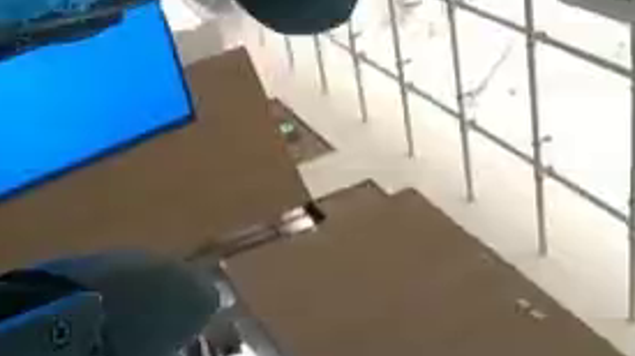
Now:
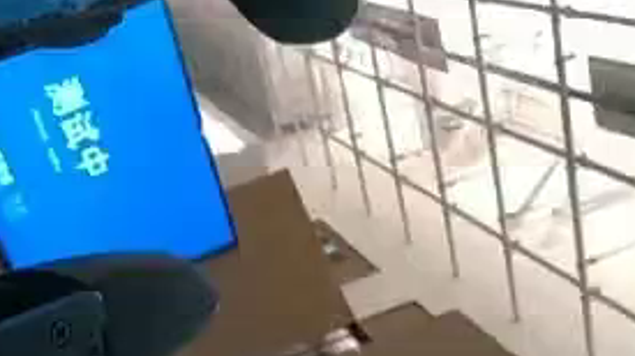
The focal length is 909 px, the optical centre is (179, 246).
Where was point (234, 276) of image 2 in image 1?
[191, 152]
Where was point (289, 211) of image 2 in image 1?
[247, 89]
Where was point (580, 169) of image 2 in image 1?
[539, 46]
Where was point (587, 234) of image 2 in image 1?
[543, 112]
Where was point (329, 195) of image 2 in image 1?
[285, 72]
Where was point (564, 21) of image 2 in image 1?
out of view
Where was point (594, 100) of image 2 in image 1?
out of view
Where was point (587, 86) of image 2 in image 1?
out of view
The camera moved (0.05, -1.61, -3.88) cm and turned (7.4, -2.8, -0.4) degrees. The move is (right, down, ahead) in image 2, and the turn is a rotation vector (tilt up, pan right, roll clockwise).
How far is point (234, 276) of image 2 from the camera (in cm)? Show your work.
Match in image 1: (191, 152)
Lens distortion: small
Without the rotation = (191, 152) rotated by (-7.4, 2.8, 0.4) degrees = (236, 270)
Shift in y = 270 − 276 = -6 px, too small to triangulate
Depth by eye ≈ 393.0 cm
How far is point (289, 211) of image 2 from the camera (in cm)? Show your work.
Match in image 1: (247, 89)
Lens distortion: small
Without the rotation = (247, 89) rotated by (-7.4, 2.8, 0.4) degrees = (291, 208)
Shift in y = 208 − 211 = -3 px, too small to triangulate
Depth by eye ≈ 415.1 cm
